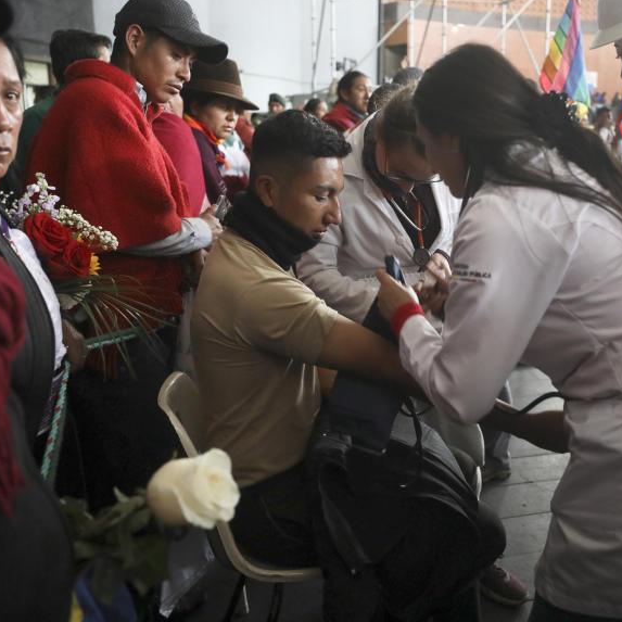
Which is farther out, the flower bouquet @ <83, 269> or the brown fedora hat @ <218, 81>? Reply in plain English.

The brown fedora hat is further.

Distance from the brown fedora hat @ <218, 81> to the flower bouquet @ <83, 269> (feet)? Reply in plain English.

roughly 4.6 feet

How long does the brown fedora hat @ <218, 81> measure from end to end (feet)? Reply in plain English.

I'd put the brown fedora hat @ <218, 81> at 0.9 feet.

